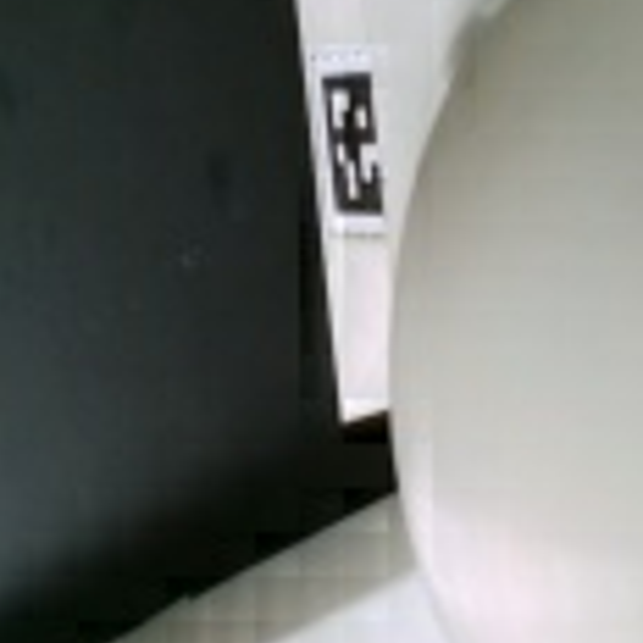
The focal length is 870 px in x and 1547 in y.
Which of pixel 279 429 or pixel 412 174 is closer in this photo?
pixel 412 174

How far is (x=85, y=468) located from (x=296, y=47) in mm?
88

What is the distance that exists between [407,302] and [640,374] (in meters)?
0.028

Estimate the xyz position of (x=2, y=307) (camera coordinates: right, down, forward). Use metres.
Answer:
(-0.085, -0.002, 0.238)

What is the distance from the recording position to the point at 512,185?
9.4 cm

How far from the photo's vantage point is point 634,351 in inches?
3.50

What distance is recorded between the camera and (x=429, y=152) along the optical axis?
0.107 m

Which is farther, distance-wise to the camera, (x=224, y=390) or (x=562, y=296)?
(x=224, y=390)

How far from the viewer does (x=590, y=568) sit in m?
0.090

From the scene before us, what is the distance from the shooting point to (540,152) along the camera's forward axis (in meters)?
0.094

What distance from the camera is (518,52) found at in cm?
9.9

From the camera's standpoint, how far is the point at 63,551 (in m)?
0.250

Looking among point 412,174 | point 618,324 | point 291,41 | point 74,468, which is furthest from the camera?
point 74,468

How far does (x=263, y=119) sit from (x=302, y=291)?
28 mm

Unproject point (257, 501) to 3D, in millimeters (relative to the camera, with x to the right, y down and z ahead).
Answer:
(-18, 29, 247)

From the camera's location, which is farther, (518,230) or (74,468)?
(74,468)

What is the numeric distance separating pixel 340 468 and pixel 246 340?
0.033m

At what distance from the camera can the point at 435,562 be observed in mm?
103

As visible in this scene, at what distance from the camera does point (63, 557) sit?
25.0 cm

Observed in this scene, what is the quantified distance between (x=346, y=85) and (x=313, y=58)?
10 millimetres

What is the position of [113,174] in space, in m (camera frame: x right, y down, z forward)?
(-0.054, -0.022, 0.232)

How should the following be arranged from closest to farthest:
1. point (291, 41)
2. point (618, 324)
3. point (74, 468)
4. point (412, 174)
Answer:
1. point (618, 324)
2. point (412, 174)
3. point (291, 41)
4. point (74, 468)
